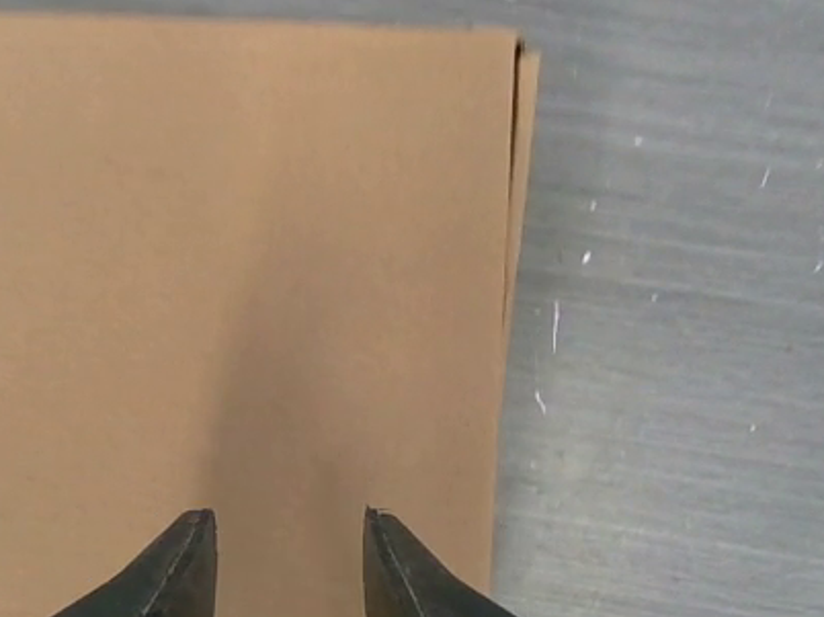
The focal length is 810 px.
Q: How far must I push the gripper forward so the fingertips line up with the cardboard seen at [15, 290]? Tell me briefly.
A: About 3.3 inches along the axis.
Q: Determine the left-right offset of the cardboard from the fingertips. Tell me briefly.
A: Maybe 2.9 inches to the left.
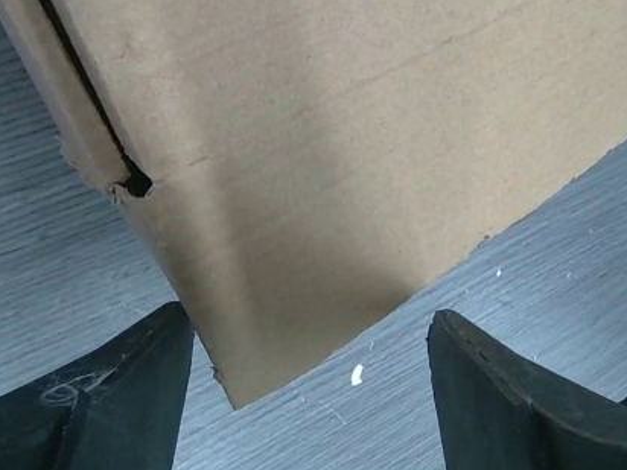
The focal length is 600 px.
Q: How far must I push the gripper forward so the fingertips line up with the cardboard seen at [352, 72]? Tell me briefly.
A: About 1.0 inches along the axis.
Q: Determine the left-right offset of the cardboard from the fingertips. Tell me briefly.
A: Maybe 0.4 inches to the right.
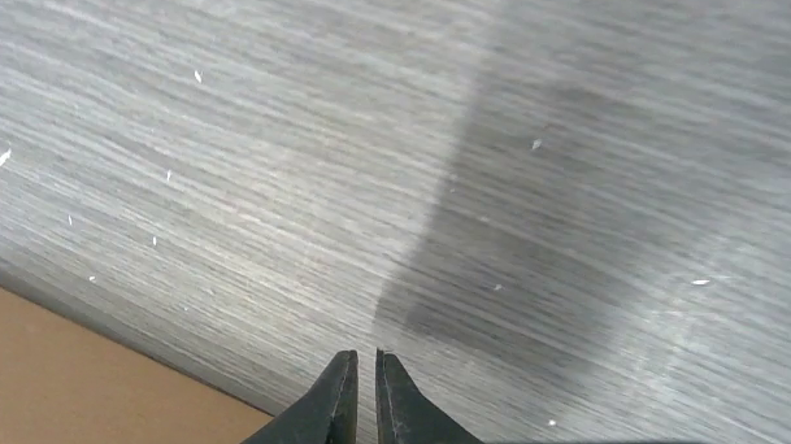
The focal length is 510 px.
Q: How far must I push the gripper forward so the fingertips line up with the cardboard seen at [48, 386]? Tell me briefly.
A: About 0.4 inches along the axis.
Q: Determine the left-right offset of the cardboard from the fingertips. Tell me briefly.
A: Maybe 4.4 inches to the left.
